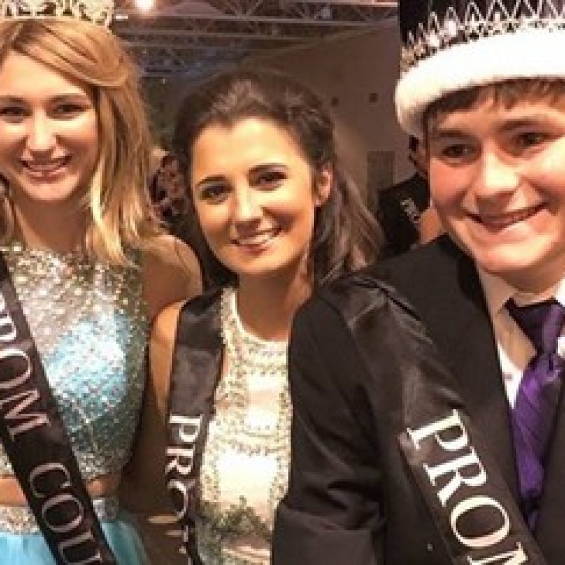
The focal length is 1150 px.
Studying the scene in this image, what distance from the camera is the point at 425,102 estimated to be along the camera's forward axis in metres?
1.24

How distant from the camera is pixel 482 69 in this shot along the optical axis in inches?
46.0

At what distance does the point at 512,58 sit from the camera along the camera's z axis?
3.79 feet

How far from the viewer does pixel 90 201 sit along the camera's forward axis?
75.1 inches

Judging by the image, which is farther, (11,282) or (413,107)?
(11,282)

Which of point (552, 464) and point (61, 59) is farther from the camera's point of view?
point (61, 59)

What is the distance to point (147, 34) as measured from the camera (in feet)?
31.0

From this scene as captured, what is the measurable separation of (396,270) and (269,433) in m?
0.50

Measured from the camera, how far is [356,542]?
1257mm

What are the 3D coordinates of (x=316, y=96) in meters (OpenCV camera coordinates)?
(0.05, -0.30, 1.88)

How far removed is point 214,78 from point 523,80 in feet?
2.69

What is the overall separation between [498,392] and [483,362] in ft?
0.12

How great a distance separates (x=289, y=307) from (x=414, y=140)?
0.66 meters

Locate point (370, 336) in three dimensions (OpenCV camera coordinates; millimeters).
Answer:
(97, 60, 1271)

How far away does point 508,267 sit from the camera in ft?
3.85

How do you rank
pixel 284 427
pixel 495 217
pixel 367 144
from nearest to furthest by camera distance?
pixel 495 217
pixel 284 427
pixel 367 144

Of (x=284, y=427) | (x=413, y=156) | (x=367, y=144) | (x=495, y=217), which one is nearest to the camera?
(x=495, y=217)

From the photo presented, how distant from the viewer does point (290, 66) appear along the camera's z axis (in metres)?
9.21

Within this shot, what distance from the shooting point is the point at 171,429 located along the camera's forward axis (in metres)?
1.78

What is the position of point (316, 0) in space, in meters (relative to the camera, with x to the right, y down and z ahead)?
(0.24, -2.01, 8.23)

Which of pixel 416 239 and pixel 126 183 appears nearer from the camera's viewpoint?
pixel 126 183

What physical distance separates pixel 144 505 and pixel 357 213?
2.17 ft

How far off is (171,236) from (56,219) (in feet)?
0.82
